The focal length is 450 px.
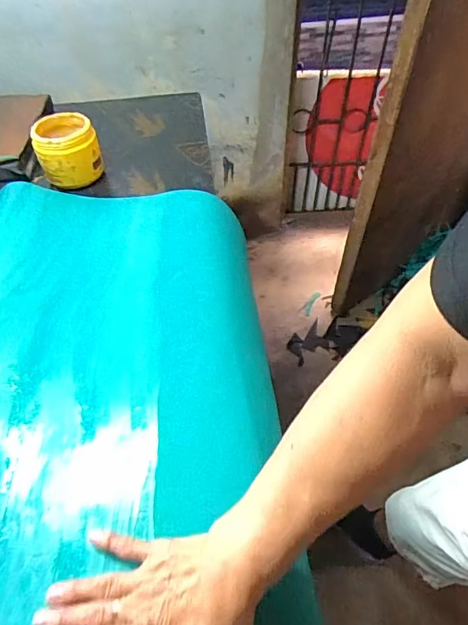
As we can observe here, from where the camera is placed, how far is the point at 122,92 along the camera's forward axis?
1374mm

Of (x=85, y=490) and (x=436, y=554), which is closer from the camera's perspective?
(x=85, y=490)

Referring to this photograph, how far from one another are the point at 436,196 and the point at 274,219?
1.862ft

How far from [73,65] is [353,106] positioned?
2.969 feet

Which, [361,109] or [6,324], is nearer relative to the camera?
[6,324]

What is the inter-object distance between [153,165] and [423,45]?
24.07 inches

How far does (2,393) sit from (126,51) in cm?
114.6

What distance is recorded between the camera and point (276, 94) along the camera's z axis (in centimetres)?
132.2

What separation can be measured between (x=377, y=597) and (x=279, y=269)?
101.2 cm

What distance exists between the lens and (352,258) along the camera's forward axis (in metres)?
1.250

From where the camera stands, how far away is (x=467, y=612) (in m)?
0.970

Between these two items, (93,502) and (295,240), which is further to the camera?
(295,240)

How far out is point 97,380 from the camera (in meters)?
0.501

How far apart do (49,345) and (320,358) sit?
97.0 cm

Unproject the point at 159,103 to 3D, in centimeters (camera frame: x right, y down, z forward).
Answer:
(-14.9, -41.8, 89.7)

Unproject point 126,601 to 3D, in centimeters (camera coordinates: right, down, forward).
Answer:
(-8.2, 22.2, 34.8)

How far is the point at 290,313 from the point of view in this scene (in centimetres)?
147.7

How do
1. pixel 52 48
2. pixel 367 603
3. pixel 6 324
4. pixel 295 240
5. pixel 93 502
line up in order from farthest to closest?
pixel 295 240 → pixel 52 48 → pixel 367 603 → pixel 6 324 → pixel 93 502

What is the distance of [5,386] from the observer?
47.6 centimetres

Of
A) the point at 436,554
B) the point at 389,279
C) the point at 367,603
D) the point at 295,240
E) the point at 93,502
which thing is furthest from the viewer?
the point at 295,240

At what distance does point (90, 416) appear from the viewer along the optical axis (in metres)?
0.477

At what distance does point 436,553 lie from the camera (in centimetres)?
60.4

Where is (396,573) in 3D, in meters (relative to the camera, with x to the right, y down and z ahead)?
(0.368, 0.591, 1.026)
